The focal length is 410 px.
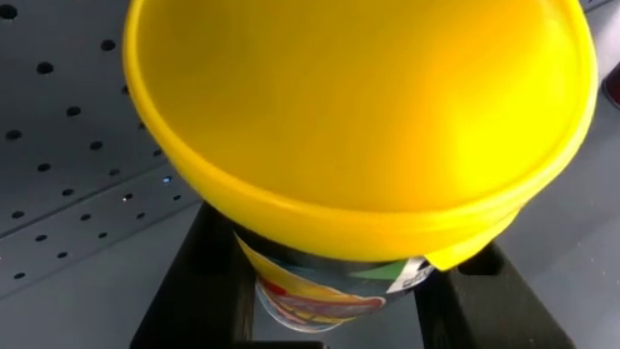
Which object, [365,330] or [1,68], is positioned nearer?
[1,68]

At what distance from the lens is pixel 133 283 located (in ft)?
0.806

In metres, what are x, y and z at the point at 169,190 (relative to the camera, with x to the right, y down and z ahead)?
(-0.091, 0.011, 0.265)

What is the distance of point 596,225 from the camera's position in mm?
271

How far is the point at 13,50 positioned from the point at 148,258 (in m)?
0.138

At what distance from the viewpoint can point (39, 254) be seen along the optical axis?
0.239m

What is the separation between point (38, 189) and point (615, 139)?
394mm

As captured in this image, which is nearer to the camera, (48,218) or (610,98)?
(48,218)

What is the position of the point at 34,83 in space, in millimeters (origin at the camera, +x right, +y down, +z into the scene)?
(-126, -42, 183)

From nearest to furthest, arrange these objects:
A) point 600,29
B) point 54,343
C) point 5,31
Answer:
point 5,31 < point 54,343 < point 600,29

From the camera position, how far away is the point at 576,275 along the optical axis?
0.822ft

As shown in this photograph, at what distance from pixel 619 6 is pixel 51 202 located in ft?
1.747

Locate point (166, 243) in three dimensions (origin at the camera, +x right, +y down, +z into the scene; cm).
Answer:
(-9.1, 4.4, 26.0)

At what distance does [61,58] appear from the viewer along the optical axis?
0.598 feet

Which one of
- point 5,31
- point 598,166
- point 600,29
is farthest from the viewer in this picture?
point 600,29

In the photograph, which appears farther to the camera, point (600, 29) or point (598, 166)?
point (600, 29)

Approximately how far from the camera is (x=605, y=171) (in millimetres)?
296

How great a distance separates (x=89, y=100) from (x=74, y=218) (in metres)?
0.079

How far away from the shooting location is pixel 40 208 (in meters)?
0.228

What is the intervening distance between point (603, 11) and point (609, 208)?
0.247m

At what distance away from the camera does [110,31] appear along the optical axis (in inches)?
7.24

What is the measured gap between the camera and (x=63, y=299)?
241mm
